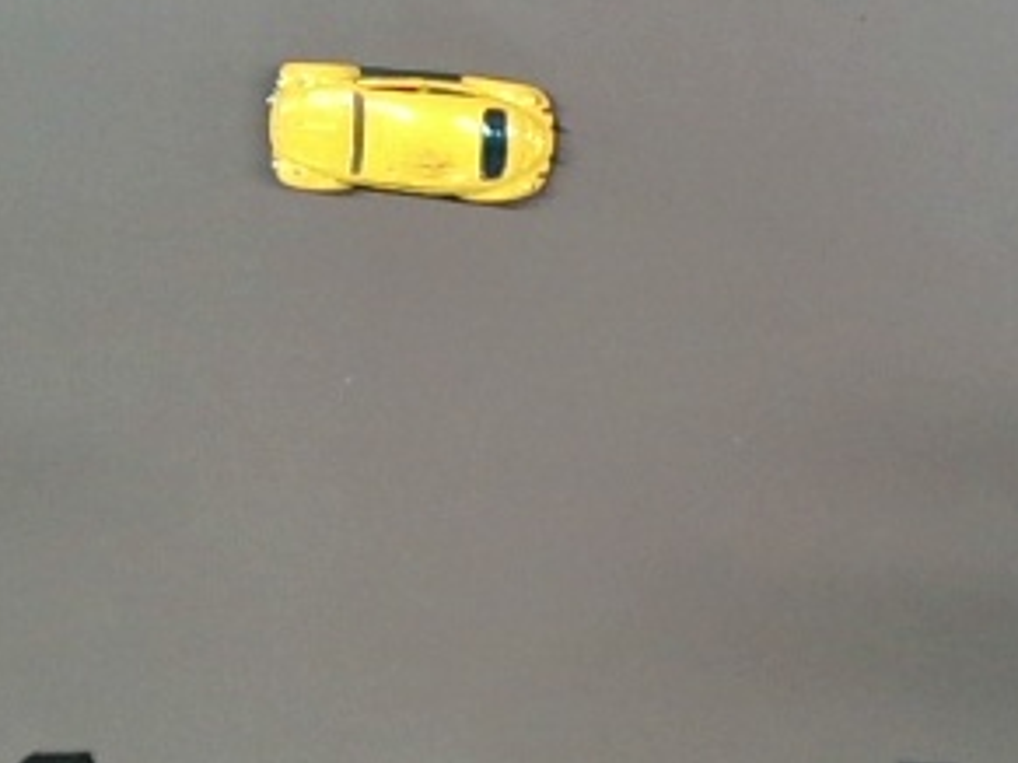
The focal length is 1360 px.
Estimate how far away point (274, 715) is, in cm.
57.2
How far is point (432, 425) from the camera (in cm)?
54.6
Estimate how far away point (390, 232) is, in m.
0.531
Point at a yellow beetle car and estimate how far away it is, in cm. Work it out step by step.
Position in the image: (351, 127)
Edges: (272, 123), (555, 143)
Apparent span = √((555 − 272)² + (143 − 123)²) = 284 px
True span ≈ 10.4 cm
Depth = focal length × true span ÷ apparent span = 1360 × 10.4 ÷ 284 = 49.8 cm
